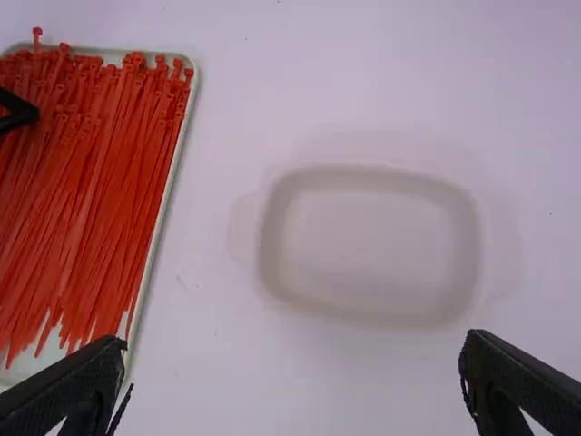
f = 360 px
How far away does the white dish at (368, 240) sit from the point where this was shot? I need it in cm. Roughly is fine. Answer: approx. 33 cm
Pixel (483, 390) or the tray at (136, 200): which one is farther away from the camera? Answer: the tray at (136, 200)
Pixel (467, 256) or pixel (169, 98): which one is nearer the camera? Answer: pixel (467, 256)
How far does the camera sit from pixel (26, 175)? I need it in cm. Roughly is fine. Answer: approx. 39 cm
